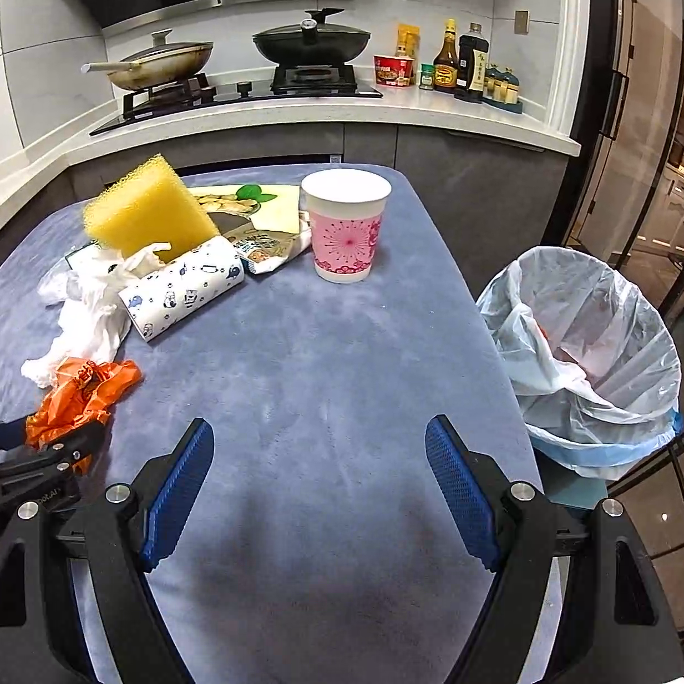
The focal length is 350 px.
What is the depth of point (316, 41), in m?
0.601
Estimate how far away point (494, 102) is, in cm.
77.4
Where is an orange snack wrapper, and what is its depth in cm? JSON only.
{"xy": [88, 387], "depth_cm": 20.0}
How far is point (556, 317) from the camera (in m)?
0.386
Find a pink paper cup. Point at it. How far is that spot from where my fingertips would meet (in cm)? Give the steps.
Where the fingertips would meet: at (322, 430), depth ≈ 12.9 cm
Pink paper cup: at (344, 199), depth ≈ 23.3 cm
Ahead = object depth − fingertip depth = 23.3 − 12.9 = 10.4 cm
Right of the fingertips ≈ 1.6 cm
Down from the fingertips ≈ -13.4 cm
Distance = √(ahead² + right² + down²) = √(10.4² + 1.6² + (-13.4)²) = 17.0 cm
